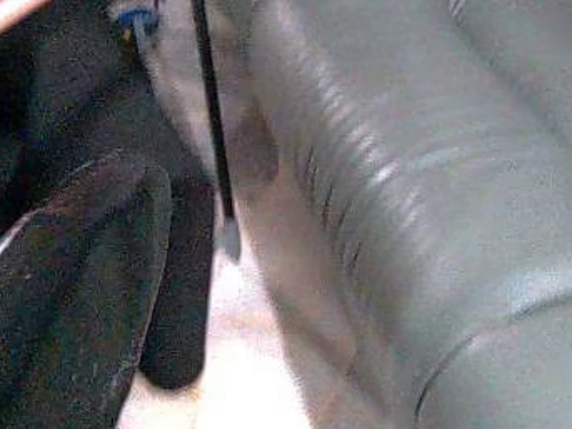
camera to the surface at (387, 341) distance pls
61 centimeters
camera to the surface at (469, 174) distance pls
58 centimeters
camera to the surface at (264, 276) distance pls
108 centimeters
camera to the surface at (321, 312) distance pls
104 centimeters
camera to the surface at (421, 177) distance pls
59 centimeters
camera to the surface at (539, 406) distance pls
45 centimeters
